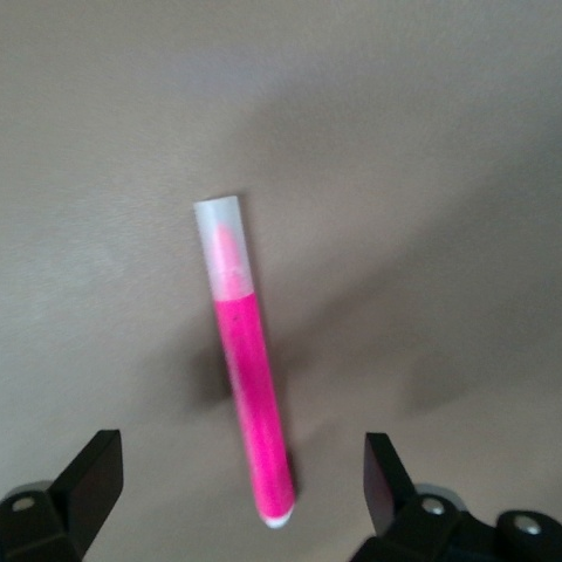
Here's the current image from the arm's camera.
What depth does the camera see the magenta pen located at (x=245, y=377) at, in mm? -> About 169 millimetres.
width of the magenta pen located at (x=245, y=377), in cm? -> I'd put it at 1.6 centimetres.
